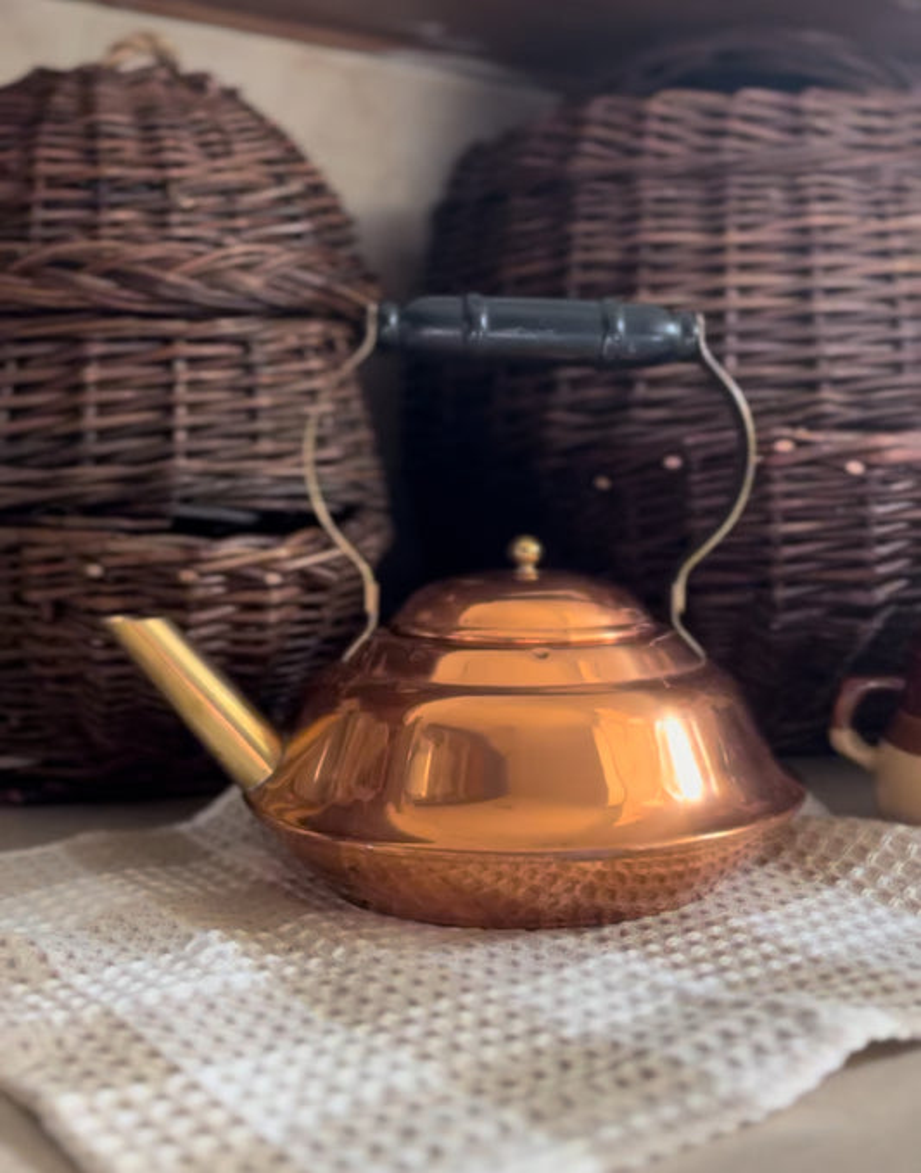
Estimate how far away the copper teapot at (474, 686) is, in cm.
46.4
